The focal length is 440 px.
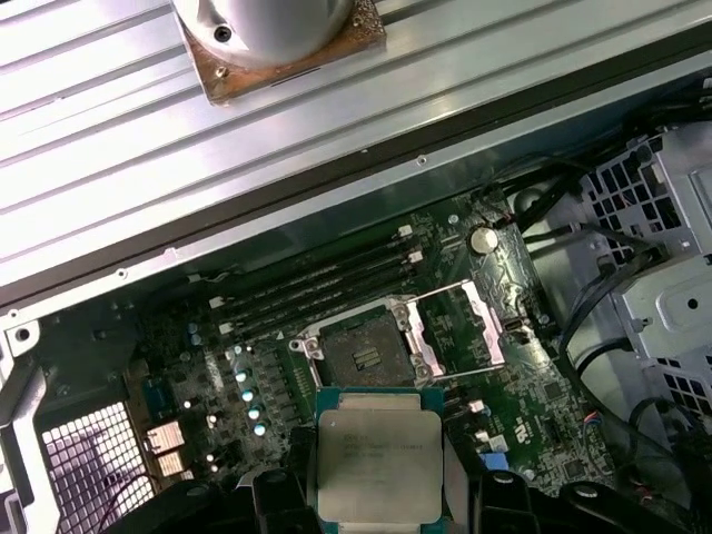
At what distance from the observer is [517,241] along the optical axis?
335 mm

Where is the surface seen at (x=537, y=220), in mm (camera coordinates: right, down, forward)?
(145, -40, 347)

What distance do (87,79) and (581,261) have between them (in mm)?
434

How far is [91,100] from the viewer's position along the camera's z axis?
0.37 m

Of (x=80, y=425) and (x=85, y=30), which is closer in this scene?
(x=80, y=425)

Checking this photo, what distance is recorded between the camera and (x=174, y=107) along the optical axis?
367mm

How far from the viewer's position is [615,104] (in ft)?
0.64

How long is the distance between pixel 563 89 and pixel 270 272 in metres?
0.23

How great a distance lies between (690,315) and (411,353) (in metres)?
0.17

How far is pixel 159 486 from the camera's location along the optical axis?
0.30 meters

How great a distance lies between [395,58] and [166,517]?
36.6cm

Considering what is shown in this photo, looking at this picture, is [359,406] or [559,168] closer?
[359,406]

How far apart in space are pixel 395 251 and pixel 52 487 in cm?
24.3

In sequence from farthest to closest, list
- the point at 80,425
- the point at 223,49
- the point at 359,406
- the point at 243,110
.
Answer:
the point at 243,110, the point at 223,49, the point at 80,425, the point at 359,406

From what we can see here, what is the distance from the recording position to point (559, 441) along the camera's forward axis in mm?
320

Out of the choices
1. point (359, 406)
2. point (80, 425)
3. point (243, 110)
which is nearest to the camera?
point (359, 406)

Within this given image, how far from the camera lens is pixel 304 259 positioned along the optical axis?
0.34m

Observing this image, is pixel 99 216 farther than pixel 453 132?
Yes

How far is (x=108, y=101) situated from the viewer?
1.205 ft

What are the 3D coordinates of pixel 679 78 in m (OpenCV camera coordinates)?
(0.145, -0.086, 0.195)

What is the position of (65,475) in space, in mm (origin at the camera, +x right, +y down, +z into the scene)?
(-149, 105, 225)

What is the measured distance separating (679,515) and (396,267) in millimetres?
263

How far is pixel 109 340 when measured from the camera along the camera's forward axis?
0.850 feet
